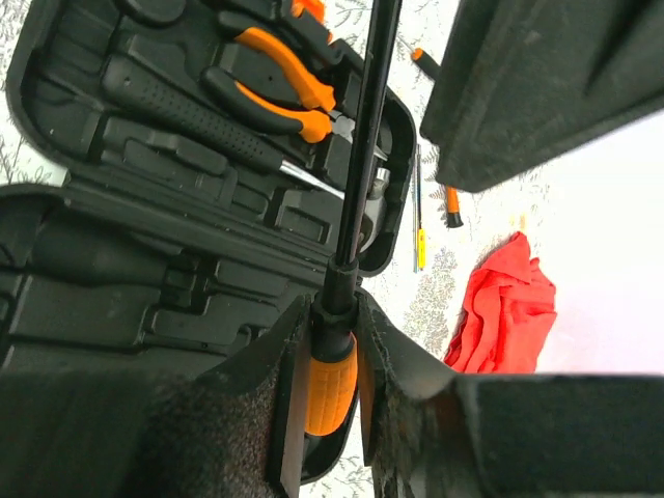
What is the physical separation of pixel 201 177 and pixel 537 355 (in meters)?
0.560

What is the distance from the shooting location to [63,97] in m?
0.189

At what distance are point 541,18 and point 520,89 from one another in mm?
14

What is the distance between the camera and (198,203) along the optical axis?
0.218 m

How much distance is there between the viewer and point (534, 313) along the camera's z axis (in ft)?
1.781

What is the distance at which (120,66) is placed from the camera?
192mm

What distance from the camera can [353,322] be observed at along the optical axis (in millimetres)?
134

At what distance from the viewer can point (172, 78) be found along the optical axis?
211 millimetres

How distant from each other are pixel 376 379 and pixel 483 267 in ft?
1.440

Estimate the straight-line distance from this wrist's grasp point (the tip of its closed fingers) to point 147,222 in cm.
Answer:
11.4

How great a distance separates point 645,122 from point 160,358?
2.466 ft

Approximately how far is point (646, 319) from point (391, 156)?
47.0cm

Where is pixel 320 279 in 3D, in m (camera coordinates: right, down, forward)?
(-0.011, 0.018, 0.283)

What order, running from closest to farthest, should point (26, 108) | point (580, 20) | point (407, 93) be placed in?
point (580, 20)
point (26, 108)
point (407, 93)

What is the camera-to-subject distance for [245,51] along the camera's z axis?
9.32 inches

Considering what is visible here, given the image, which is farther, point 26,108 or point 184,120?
point 184,120

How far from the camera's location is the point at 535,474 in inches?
1.14

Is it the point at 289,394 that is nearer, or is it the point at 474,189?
the point at 289,394

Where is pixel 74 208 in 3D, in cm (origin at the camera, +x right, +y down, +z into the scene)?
(-11.7, -2.0, 17.9)

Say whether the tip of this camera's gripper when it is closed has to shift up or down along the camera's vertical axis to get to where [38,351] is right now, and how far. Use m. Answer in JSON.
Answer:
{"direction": "down", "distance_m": 0.025}

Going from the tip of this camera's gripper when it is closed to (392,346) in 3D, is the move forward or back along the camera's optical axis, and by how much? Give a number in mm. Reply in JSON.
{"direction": "back", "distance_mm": 55}

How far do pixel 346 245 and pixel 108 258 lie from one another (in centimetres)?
14.3

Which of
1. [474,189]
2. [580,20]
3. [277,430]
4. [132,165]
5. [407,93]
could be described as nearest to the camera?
[277,430]

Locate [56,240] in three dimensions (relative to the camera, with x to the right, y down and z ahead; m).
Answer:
(-0.131, -0.006, 0.188)

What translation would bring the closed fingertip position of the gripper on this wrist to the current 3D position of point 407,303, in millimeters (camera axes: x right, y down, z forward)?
(71, 30, 250)

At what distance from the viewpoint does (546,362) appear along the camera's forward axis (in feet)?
2.030

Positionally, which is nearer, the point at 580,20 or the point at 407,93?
the point at 580,20
